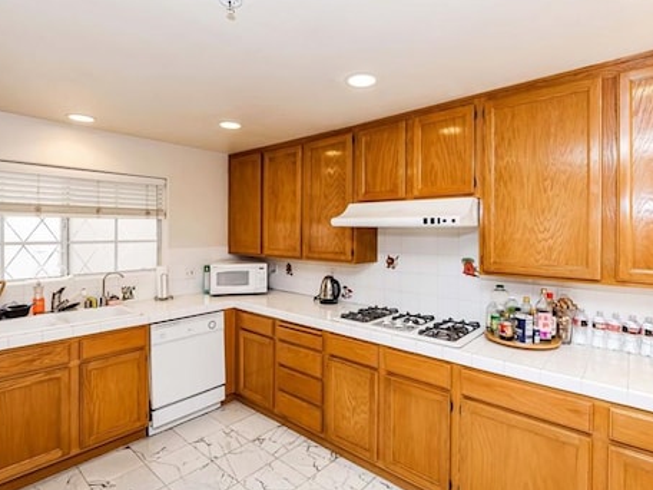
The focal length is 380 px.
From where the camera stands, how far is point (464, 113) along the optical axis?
2.20 metres

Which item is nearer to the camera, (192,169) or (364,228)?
(364,228)

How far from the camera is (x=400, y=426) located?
2.27 meters

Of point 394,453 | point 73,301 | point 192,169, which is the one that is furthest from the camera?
point 192,169

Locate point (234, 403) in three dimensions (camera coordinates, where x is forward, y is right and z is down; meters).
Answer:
(3.32, -0.80, 1.36)

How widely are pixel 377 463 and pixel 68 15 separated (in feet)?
8.91

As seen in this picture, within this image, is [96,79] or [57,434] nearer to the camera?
[96,79]

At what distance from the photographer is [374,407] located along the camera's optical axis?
2.38m

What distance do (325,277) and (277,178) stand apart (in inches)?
38.7

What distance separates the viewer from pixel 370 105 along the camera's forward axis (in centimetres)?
233

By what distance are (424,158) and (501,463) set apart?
66.7 inches

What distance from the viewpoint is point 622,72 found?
169 cm

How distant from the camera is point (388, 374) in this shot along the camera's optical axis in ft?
7.54

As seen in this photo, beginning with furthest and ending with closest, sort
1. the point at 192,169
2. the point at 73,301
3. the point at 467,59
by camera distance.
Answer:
the point at 192,169
the point at 73,301
the point at 467,59

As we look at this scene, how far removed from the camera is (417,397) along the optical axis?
2.18 metres

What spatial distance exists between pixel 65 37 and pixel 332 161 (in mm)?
1817

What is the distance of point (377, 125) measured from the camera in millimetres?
2611

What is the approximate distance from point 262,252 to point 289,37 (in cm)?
227

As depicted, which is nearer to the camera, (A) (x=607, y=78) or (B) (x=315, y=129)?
(A) (x=607, y=78)

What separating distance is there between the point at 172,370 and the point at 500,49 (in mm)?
2891

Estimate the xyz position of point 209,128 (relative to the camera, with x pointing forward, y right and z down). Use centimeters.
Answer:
(284, -90, -90)

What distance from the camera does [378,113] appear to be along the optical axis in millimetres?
2493

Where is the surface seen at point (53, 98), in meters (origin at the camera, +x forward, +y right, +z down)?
(2.19, -1.62, -0.88)
